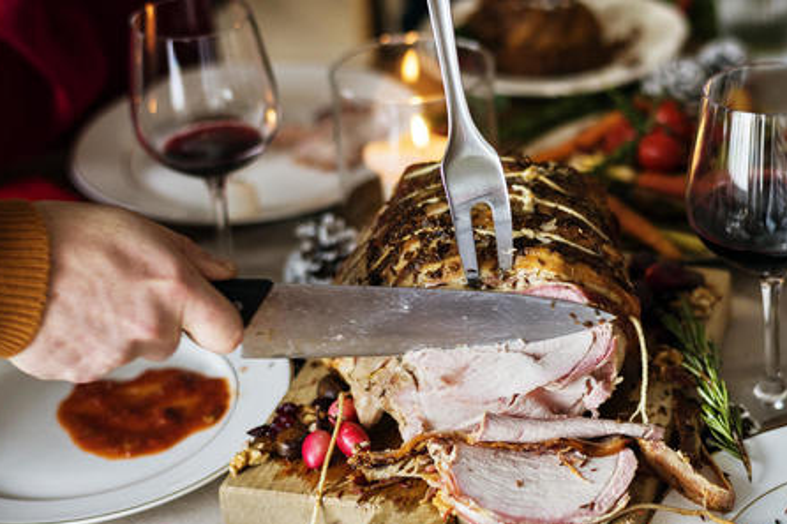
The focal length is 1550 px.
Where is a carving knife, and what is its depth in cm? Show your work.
Pixel: (390, 318)
Endpoints: (242, 314), (609, 318)
Span in pixels = sqrt((609 - 242)^2 + (318 - 314)^2) = 367 px
Physical span ≈ 20.7 cm
Depth = focal length * physical span / span in pixels = 1550 * 20.7 / 367 = 87.4 cm
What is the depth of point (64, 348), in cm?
84.5
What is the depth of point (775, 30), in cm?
139.2
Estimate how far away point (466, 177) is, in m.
0.868
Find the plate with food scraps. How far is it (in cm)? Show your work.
Pixel: (247, 187)
Endpoints: (71, 177), (364, 170)
Span in pixels = sqrt((364 - 71)^2 + (177 - 170)^2) = 293 px
Physical span ≈ 23.8 cm
Depth = focal length * physical span / span in pixels = 1550 * 23.8 / 293 = 125.9 cm
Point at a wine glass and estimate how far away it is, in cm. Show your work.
Pixel: (772, 180)
Endpoints: (768, 403), (772, 64)
Span in pixels = sqrt((772 - 768)^2 + (403 - 64)^2) = 339 px
Physical span ≈ 19.5 cm
Depth = focal length * physical span / span in pixels = 1550 * 19.5 / 339 = 89.2 cm
